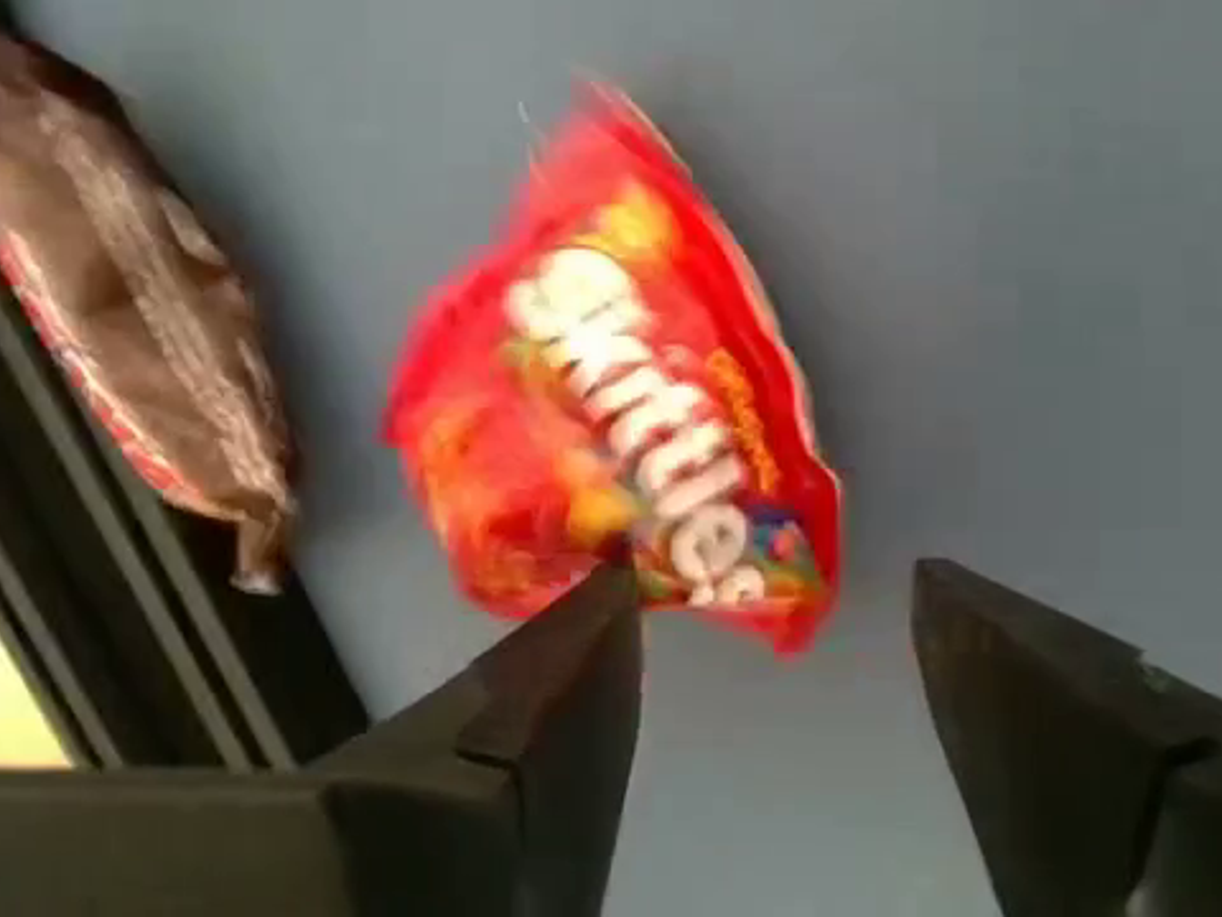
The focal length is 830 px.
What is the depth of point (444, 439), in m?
0.112
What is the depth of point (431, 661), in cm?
15.8
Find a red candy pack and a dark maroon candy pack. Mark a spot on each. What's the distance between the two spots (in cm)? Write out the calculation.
Red candy pack: pixel (630, 472), depth ≈ 10.8 cm
Dark maroon candy pack: pixel (120, 281), depth ≈ 12.7 cm
Difference across the image ≈ 8.6 cm
Depth difference = 12.7 - 10.8 = 1.9 cm
Total distance = √(difference across the image² + depth difference²) = √(8.6² + 1.9²) = 8.8 cm
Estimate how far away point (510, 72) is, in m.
0.118
